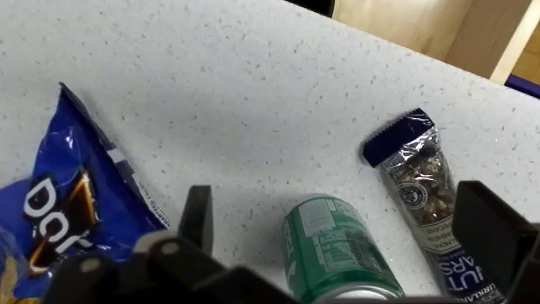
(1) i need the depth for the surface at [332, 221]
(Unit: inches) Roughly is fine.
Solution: 11 inches.
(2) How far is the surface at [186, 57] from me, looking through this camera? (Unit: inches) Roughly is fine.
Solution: 11 inches.
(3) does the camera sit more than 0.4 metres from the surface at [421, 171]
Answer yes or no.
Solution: No.
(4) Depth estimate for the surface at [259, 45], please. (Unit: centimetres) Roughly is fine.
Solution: 28 centimetres.
